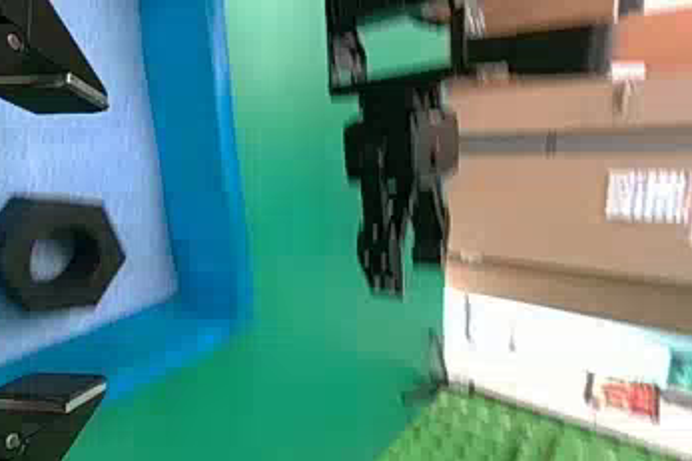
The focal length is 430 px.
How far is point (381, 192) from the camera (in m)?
0.28
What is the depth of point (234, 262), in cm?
40.4
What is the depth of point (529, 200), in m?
2.20
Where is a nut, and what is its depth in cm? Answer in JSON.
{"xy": [82, 286], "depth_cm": 35.7}
